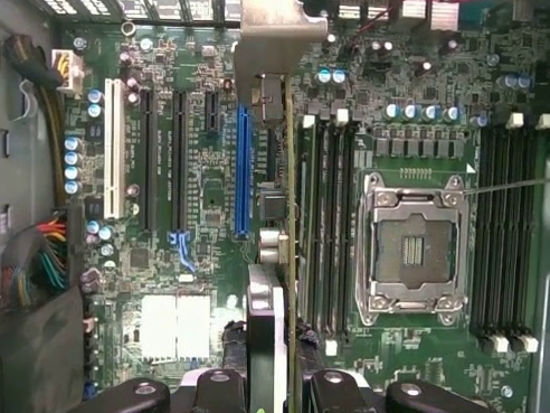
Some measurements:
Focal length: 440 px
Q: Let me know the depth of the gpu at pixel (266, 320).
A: It's roughly 0.135 metres from the lens.
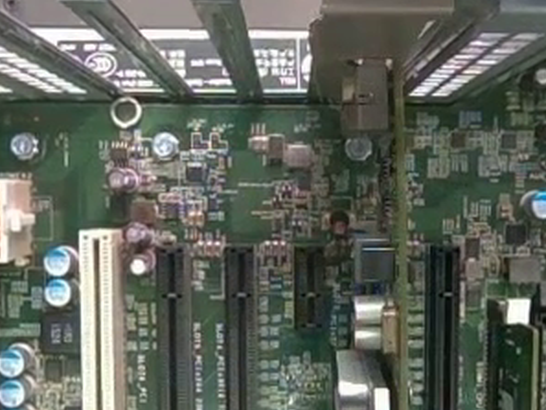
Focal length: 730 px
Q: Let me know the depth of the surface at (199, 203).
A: It's roughly 0.223 metres from the lens.
